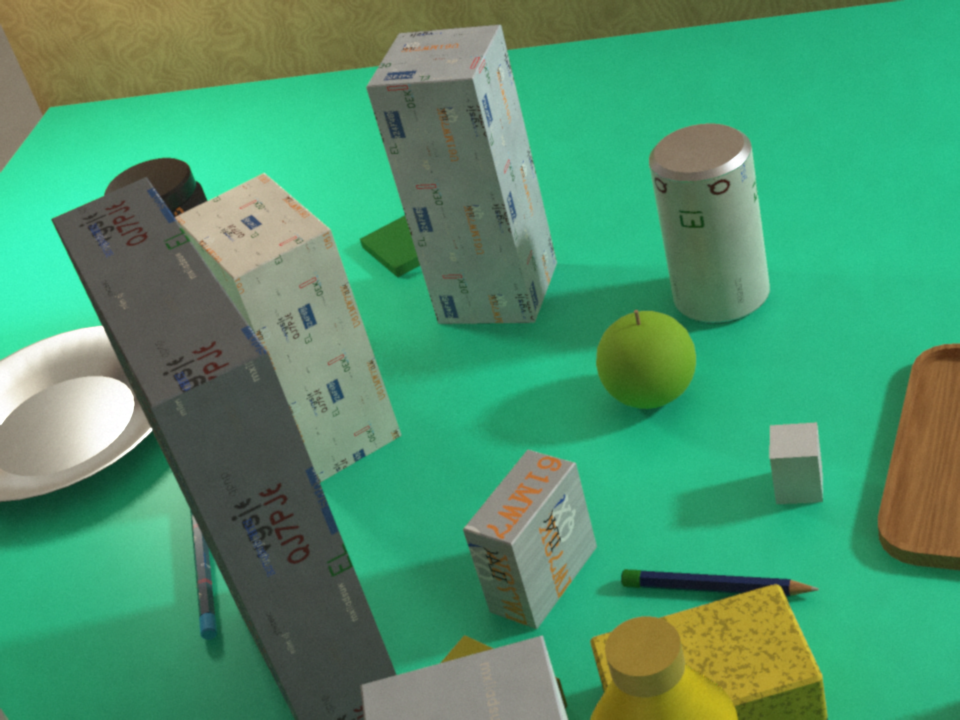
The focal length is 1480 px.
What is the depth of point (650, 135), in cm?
121.8
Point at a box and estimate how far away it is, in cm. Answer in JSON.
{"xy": [298, 316], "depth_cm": 90.4}
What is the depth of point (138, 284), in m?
0.656
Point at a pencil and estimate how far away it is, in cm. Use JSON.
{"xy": [709, 582], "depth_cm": 81.9}
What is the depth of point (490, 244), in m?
1.018
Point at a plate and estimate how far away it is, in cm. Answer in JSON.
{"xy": [64, 413], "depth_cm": 109.0}
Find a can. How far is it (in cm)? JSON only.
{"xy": [710, 222], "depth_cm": 95.1}
